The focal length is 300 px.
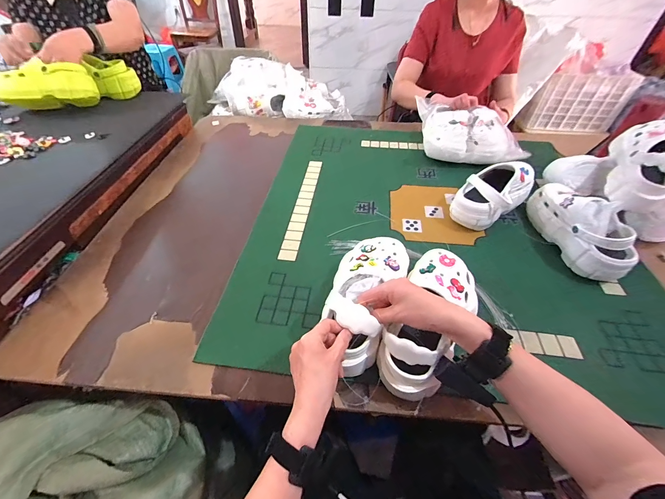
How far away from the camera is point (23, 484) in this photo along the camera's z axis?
458 millimetres

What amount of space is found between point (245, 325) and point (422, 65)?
3.602 ft

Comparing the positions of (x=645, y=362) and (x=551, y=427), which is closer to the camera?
(x=551, y=427)

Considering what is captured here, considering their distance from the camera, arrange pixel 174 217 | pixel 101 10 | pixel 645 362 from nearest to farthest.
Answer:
1. pixel 645 362
2. pixel 174 217
3. pixel 101 10

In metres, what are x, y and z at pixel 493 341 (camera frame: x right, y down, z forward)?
(0.188, 0.108, 0.345)

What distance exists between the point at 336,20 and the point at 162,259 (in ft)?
7.854

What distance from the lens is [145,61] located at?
48.02 inches

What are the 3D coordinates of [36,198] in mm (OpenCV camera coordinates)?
(-714, -124, 714)

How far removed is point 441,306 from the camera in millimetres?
369

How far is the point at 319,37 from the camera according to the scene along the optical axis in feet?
7.521

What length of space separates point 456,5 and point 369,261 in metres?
1.063

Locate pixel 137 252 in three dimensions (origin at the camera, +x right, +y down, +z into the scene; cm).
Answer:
(-42.2, 0.6, 64.1)

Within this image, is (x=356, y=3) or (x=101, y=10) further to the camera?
(x=356, y=3)

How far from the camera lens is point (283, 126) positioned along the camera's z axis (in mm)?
1078

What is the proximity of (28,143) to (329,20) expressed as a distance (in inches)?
86.80

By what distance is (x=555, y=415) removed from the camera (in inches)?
12.43

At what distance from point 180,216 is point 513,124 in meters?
2.606

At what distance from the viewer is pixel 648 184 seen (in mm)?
594

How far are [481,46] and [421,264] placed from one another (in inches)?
39.55

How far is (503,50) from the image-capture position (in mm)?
1044

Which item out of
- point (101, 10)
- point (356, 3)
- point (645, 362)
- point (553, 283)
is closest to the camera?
point (645, 362)

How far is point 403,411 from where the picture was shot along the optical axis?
1.400 feet

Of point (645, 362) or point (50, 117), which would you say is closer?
point (645, 362)
